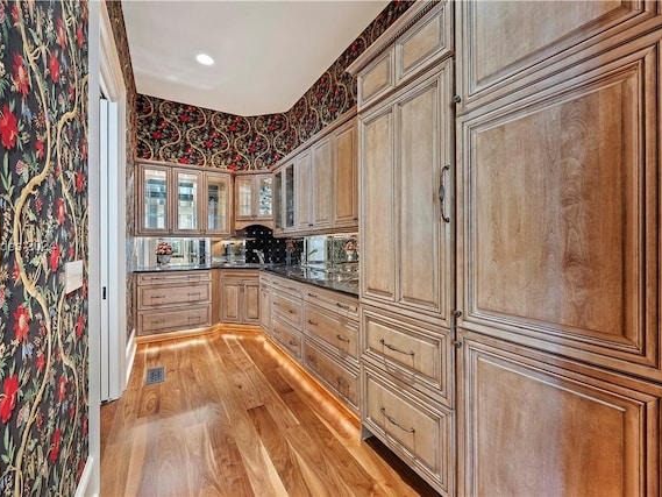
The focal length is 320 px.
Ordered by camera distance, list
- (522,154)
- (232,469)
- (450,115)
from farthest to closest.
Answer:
(232,469)
(450,115)
(522,154)

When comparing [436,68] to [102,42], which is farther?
[102,42]

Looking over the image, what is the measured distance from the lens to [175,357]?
3441mm

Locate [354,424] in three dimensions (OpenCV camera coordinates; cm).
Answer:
(16, 119, 218)

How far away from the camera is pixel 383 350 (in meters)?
1.76

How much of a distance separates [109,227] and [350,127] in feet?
7.12

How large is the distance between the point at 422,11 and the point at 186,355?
3625 millimetres

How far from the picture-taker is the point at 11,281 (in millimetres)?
827

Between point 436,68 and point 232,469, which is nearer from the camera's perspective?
point 436,68

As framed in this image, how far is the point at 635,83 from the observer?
0.82 metres

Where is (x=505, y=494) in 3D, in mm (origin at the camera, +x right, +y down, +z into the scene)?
(643, 902, 1164)

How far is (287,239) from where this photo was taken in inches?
194

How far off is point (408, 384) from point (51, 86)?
184 centimetres

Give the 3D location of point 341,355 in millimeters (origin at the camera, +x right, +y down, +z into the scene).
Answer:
(81, 788, 2362)

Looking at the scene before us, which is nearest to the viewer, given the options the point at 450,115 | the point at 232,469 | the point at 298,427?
the point at 450,115

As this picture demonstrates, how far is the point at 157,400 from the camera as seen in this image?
99.1 inches

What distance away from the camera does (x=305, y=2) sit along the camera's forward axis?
8.27ft

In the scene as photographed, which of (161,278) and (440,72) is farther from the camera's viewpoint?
(161,278)

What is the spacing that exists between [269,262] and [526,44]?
4.30 m

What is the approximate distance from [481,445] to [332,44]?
3.34 meters

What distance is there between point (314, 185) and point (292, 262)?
5.65 feet

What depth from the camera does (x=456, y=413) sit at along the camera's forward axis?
135 cm

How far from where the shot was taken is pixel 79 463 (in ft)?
4.60
